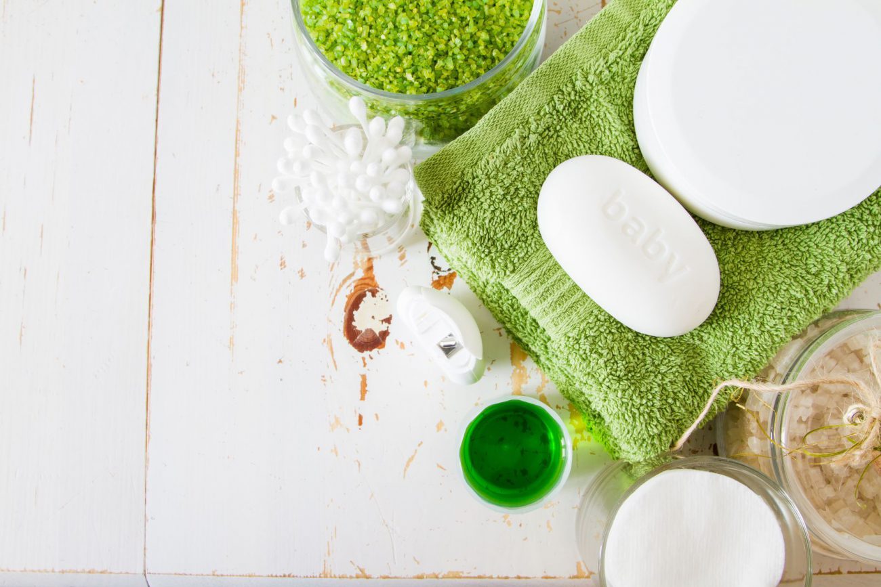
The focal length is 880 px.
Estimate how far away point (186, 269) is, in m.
0.381
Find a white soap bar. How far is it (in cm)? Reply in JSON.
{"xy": [628, 245], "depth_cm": 29.6}
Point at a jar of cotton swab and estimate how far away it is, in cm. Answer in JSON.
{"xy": [350, 181], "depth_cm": 30.8}
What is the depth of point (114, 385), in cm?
38.3
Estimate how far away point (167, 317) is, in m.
0.381
